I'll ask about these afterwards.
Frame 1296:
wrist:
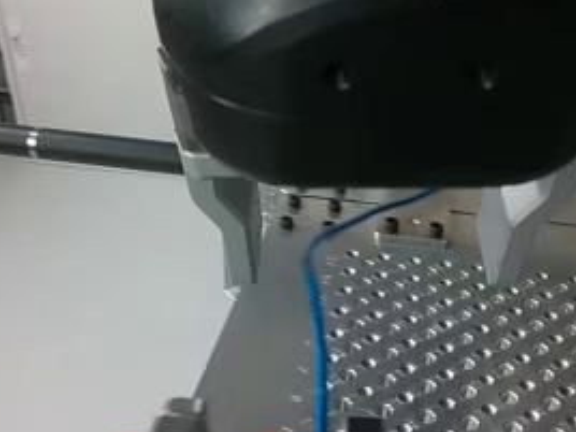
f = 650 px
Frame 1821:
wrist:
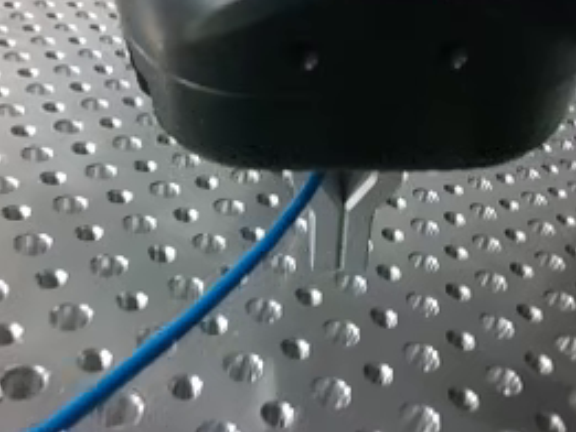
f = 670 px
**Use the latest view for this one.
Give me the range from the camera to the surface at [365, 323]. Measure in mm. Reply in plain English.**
About 168mm.

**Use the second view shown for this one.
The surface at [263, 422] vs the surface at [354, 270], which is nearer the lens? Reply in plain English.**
It looks like the surface at [263, 422] is nearer.

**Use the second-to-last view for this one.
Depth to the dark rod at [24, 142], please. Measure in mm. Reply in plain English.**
633mm from the camera.

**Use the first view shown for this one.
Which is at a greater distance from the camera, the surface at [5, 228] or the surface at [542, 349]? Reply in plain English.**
The surface at [5, 228] is further.

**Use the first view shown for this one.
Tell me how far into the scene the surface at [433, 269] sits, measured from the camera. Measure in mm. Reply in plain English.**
412mm, roughly.

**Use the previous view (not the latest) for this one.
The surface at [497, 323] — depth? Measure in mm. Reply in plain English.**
About 370mm from the camera.

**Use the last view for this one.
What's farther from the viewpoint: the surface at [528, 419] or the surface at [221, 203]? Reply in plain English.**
The surface at [221, 203] is further.

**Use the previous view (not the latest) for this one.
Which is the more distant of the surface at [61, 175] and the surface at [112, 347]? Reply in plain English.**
It's the surface at [61, 175].

